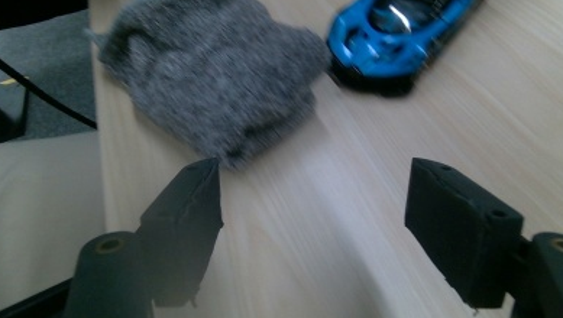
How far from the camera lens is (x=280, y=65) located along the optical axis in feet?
0.59

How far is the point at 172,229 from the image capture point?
6.8 centimetres

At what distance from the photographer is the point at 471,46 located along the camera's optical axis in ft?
0.69

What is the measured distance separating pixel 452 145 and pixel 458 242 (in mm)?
114

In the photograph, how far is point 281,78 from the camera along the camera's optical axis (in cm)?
17.7

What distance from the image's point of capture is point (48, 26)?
1.51 m

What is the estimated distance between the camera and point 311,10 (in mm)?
252

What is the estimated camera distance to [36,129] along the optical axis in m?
1.15

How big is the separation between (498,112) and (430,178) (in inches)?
5.19

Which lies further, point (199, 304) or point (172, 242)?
point (199, 304)

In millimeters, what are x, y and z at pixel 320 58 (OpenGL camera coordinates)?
(23, 58, -182)

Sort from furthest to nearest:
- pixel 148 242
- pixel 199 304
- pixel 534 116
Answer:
pixel 534 116 → pixel 199 304 → pixel 148 242

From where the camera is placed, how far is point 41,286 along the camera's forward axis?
207 millimetres

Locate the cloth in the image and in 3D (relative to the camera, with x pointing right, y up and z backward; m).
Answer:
(210,74), at (-0.041, 0.049, -0.181)

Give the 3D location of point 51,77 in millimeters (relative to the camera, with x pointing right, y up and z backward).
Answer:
(-945, 336, -1299)

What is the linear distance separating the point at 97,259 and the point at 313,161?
5.03 inches

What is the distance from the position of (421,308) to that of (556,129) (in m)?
0.13

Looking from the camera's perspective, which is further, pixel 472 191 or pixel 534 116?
pixel 534 116
